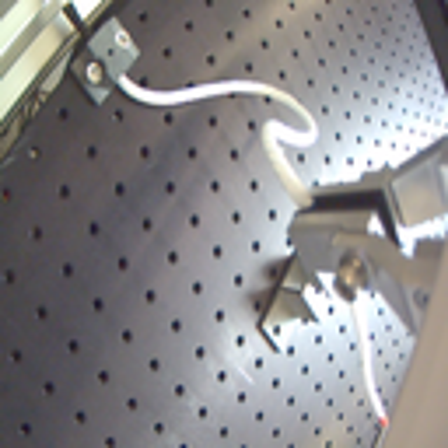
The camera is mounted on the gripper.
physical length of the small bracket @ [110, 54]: 4 centimetres.
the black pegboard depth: 22 centimetres.
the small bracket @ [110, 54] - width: 2 centimetres.
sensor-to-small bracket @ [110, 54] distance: 20 centimetres.
